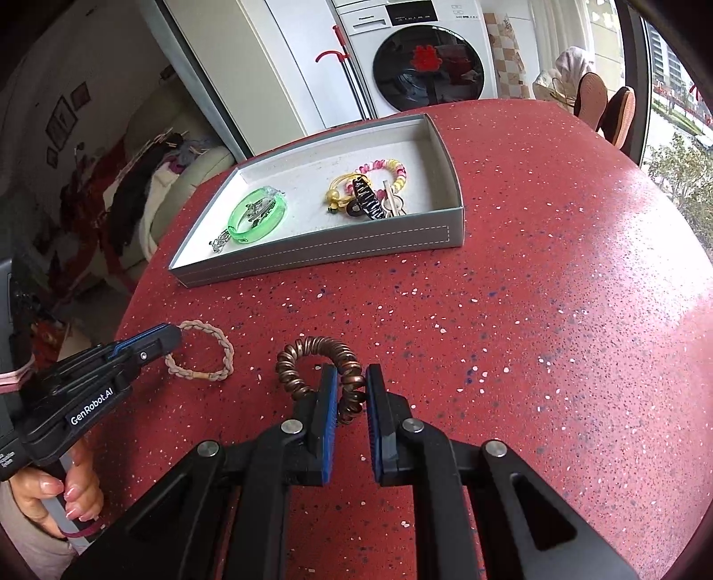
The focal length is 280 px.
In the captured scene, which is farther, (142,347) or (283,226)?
(283,226)

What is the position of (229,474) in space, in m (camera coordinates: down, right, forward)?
(0.046, -0.032, 0.059)

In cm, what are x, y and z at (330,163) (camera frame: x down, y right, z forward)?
(-18.4, -2.4, 32.4)

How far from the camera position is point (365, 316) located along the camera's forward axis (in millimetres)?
182

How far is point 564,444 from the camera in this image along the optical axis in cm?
9.6

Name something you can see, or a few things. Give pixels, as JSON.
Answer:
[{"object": "coiled hair tie", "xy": [312, 362]}]

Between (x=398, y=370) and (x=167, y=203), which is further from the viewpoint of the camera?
(x=167, y=203)

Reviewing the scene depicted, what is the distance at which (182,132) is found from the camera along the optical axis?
3.441ft

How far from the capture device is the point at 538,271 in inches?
6.09

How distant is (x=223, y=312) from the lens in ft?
0.768

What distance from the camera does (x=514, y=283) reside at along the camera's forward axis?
158 mm

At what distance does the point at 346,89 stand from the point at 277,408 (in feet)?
4.416

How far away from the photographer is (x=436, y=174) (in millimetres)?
241

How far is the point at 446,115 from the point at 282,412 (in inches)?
17.51

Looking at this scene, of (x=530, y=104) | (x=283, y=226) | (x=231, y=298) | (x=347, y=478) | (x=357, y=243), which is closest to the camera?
(x=347, y=478)

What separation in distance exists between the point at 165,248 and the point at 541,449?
0.537 m

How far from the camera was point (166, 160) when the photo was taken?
896mm

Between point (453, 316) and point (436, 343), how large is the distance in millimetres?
21
